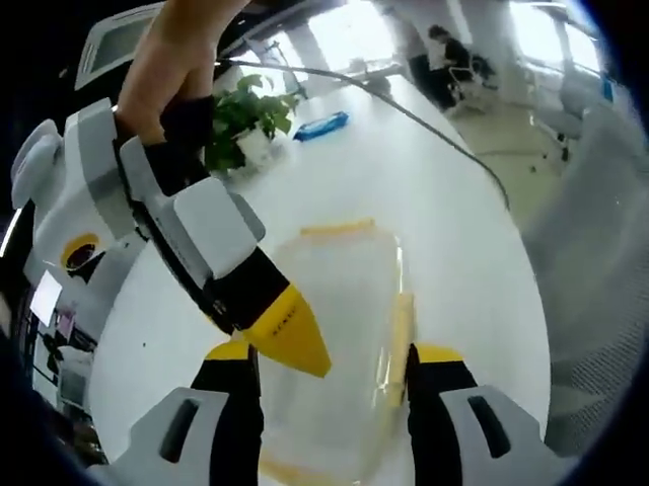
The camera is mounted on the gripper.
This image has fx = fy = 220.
Which sits closer to the camera, the spot at pixel [322, 140] or the spot at pixel [309, 395], in this frame? the spot at pixel [309, 395]
Which sits closer to the camera, the spot at pixel [341, 60] or the spot at pixel [385, 419], in this frame? the spot at pixel [385, 419]
Which sits closer to the camera, the spot at pixel [146, 219] or the spot at pixel [390, 223], in this frame? the spot at pixel [146, 219]
Can you tell how far the spot at pixel [377, 174] is from the camera in mm? 332 mm
From the spot at pixel [322, 140], how far is the spot at pixel [341, 60] in mm? 3456 mm
Distance between the spot at pixel [377, 174] and the spot at pixel [146, 219] please
(Unit: mm) 319 mm
